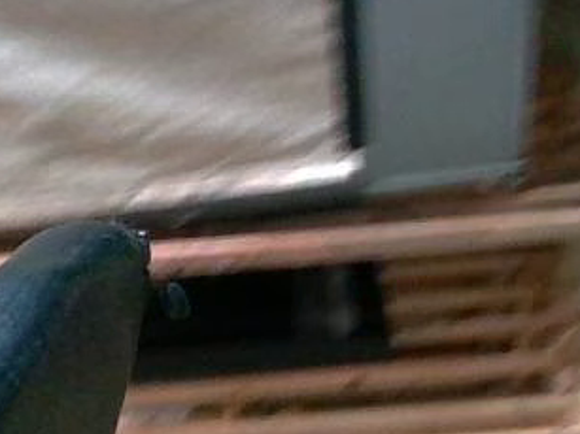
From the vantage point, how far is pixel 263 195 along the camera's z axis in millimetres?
449

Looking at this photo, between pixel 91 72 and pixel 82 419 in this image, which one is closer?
pixel 82 419

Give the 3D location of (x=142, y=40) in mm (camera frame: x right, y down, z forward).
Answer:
(-75, -91, 397)

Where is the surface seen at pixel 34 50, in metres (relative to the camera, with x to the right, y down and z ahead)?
(-0.129, -0.086, 0.397)

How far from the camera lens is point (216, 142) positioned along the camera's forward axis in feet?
1.409

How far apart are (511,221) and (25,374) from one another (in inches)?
16.51

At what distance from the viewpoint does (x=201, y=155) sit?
17.04 inches

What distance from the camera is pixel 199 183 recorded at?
0.441 metres

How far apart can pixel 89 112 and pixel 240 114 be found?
80mm

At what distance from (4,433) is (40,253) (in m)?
0.022

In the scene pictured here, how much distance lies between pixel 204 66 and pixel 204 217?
9.3 centimetres

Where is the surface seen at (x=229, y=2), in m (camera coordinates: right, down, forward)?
(-0.031, -0.109, 0.389)

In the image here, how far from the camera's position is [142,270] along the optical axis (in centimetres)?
9.8

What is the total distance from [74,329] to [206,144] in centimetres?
35.6

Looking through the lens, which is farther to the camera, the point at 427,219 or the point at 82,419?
the point at 427,219

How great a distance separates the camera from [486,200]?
0.468 m

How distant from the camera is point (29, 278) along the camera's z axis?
78mm

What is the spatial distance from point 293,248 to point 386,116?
95 millimetres

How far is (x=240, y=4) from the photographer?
39.0cm

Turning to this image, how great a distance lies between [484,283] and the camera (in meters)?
0.673
